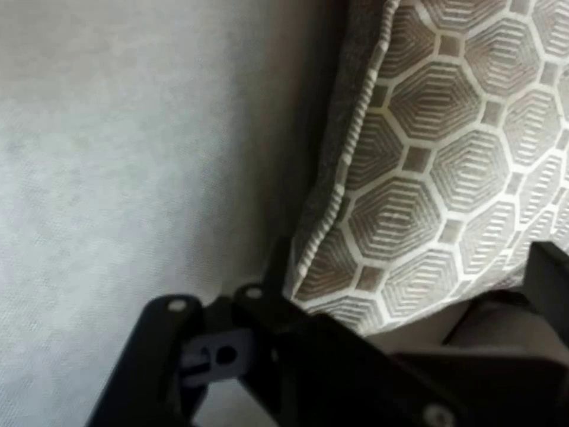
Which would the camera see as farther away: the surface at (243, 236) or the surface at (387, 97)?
The surface at (243, 236)
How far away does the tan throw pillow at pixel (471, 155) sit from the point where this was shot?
Roughly 0.22 m
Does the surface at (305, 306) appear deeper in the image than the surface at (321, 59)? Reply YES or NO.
NO
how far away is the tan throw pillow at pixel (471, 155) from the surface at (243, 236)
Roughly 0.14 m
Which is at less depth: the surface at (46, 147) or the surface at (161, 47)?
The surface at (46, 147)
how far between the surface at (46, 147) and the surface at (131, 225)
Roughly 0.05 m
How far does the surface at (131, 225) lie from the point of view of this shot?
Roughly 0.22 m
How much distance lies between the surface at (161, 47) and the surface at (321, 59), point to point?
Roughly 0.12 m
